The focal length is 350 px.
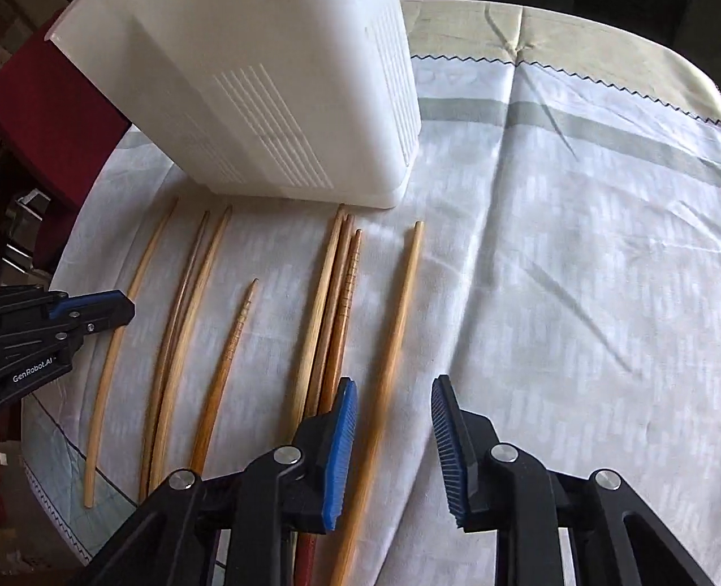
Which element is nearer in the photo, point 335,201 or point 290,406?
point 290,406

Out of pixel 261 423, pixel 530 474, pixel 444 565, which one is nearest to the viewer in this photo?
pixel 530 474

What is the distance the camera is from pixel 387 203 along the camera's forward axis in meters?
0.165

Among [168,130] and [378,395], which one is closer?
[378,395]

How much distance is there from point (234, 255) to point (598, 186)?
7.88 inches

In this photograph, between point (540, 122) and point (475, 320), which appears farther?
point (540, 122)

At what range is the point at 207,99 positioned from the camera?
126mm

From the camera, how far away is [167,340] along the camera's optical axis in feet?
0.576

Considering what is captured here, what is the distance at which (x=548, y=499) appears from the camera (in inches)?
2.23

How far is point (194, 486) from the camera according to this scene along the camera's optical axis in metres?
0.066

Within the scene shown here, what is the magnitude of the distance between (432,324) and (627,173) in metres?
0.142

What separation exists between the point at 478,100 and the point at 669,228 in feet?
0.444

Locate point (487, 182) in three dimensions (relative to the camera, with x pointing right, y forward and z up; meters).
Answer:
(0.063, 0.161, 0.056)

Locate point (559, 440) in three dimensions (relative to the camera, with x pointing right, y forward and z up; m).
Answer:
(0.080, 0.116, -0.060)

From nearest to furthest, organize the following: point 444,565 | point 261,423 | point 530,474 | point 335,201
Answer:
1. point 530,474
2. point 444,565
3. point 261,423
4. point 335,201

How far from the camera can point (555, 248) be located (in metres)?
0.142

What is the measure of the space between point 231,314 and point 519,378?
0.461 ft

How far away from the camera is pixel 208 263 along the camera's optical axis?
0.606 feet

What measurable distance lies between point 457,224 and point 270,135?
95 millimetres

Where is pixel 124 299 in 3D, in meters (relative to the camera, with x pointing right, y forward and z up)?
(-0.151, 0.185, -0.003)

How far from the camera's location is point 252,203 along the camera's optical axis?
0.193 metres

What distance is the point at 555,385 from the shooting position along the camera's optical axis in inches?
4.88

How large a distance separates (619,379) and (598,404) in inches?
0.60
